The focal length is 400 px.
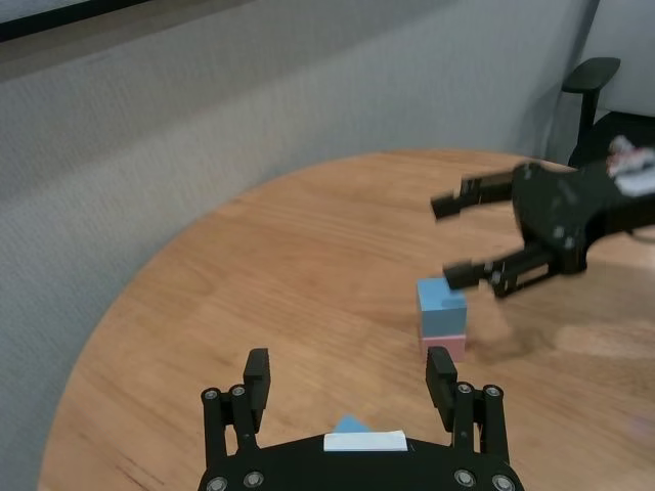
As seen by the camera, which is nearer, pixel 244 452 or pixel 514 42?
pixel 244 452

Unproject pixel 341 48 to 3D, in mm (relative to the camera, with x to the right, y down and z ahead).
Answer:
(26, -286, 567)

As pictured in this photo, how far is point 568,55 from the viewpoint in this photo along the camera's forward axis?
3.791ft

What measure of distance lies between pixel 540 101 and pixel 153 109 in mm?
1116

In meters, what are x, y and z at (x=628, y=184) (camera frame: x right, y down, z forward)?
(0.173, -0.037, 0.225)

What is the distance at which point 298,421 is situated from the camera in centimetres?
28.9

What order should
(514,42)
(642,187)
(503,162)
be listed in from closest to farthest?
(642,187), (503,162), (514,42)

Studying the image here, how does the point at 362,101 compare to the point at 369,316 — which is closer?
the point at 369,316

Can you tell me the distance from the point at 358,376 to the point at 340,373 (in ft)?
0.049

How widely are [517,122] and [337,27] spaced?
0.740 metres

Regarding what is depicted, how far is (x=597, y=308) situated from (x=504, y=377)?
0.344ft

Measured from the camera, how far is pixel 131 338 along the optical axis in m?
0.377

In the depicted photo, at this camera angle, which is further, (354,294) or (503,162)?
(503,162)

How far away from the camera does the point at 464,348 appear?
29.3cm

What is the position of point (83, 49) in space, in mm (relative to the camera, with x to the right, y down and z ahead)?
(-217, -182, 361)

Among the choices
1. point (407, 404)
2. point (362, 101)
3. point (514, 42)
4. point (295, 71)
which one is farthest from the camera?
point (514, 42)

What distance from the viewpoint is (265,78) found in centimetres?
50.3

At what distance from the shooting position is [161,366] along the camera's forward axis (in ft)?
1.137

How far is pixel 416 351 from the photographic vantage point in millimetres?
317

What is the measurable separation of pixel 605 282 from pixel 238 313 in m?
0.322

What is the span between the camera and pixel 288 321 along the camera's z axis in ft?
1.186

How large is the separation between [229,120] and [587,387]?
0.447 meters

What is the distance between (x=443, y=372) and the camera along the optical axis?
0.515 ft
